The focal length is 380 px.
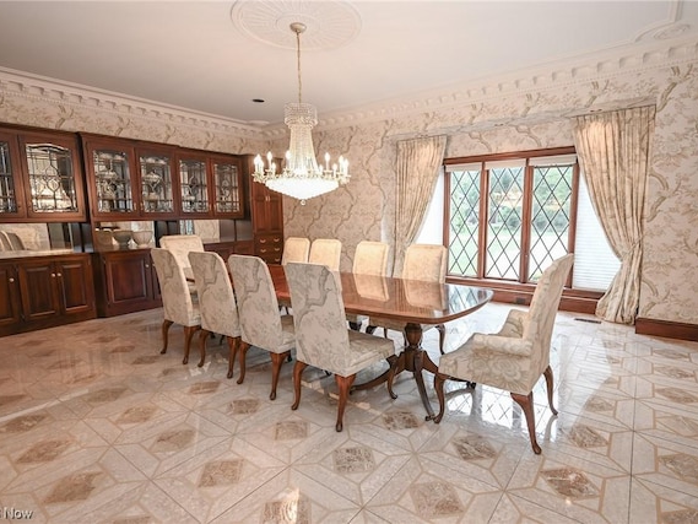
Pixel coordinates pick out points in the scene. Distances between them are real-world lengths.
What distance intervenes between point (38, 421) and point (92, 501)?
97 cm

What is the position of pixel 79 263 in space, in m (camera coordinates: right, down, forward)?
(-2.93, 0.01, 4.22)

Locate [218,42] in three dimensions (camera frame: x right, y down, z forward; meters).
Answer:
(-1.01, -1.71, 3.00)

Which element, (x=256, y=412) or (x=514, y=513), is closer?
(x=514, y=513)

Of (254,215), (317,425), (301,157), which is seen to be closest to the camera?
(317,425)

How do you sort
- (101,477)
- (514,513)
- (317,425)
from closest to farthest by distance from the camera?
(514,513)
(101,477)
(317,425)

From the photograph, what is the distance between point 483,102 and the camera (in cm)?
410

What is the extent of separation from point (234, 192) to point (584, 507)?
5.43 m

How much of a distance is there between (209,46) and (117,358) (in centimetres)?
266

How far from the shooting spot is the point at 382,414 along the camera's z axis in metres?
2.26

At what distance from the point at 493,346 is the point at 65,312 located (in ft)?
14.4

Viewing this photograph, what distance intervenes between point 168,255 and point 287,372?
125 centimetres

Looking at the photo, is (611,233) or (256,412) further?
(611,233)

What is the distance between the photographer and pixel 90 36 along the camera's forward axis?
2.92 metres

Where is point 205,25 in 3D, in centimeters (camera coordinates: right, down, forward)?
(-102, -169, 274)

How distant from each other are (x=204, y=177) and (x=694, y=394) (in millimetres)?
5578

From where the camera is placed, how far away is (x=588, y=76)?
3.44 meters

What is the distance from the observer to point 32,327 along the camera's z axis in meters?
3.95

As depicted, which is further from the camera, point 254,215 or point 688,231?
point 254,215

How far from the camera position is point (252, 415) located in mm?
2283

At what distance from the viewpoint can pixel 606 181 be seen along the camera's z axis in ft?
12.4

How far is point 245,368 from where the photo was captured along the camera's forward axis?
297 centimetres

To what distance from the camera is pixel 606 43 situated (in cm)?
299
